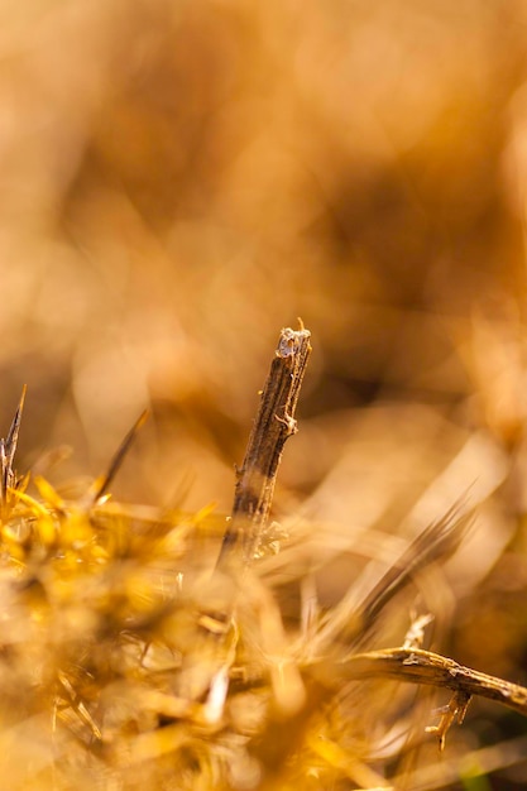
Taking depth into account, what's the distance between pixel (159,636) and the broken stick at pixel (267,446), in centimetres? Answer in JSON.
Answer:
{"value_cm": 3.7}
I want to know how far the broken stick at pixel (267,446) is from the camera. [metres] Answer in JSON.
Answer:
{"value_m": 0.200}
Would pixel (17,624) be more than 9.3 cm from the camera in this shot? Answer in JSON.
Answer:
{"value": true}
